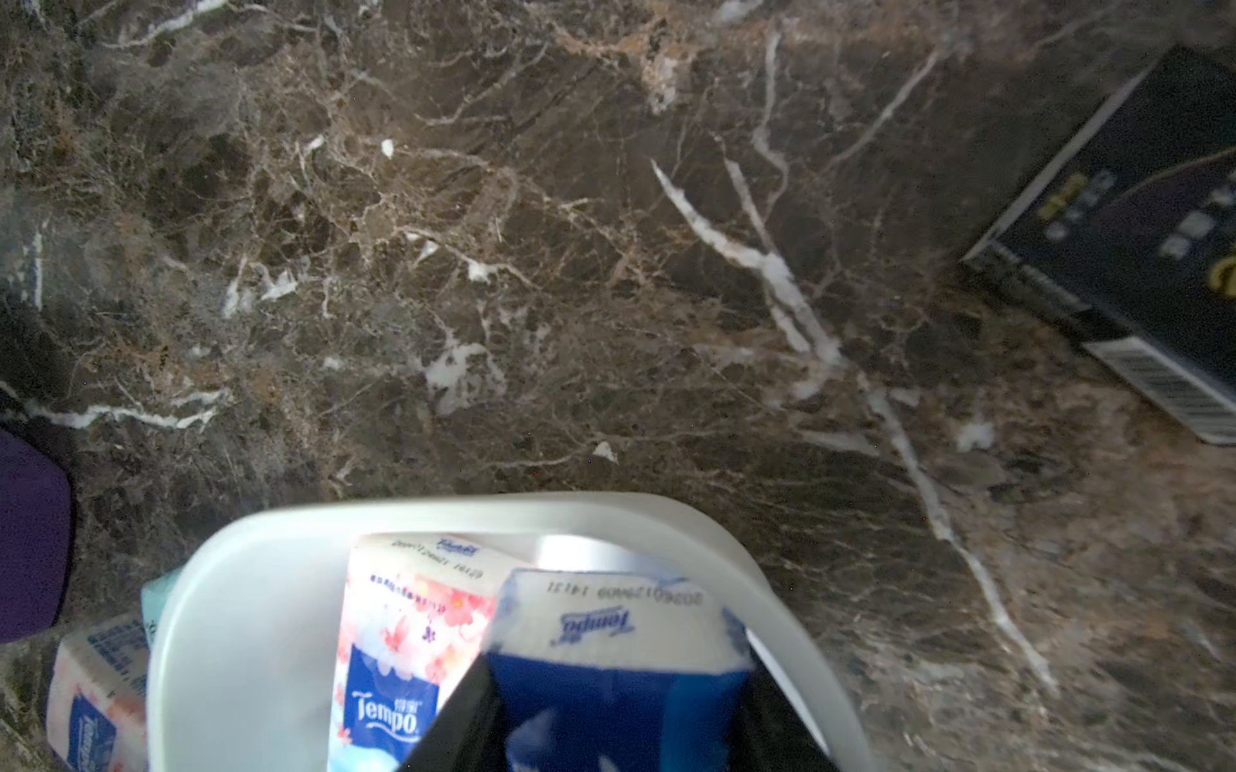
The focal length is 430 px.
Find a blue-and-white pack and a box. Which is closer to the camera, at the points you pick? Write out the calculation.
Blue-and-white pack: at (620, 655), depth ≈ 6.4 cm
Box: at (1109, 248), depth ≈ 8.9 cm
Depths: 6.4 < 8.9
Closer: blue-and-white pack
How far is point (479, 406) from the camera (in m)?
0.155
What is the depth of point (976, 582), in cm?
11.3
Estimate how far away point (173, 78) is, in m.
0.198
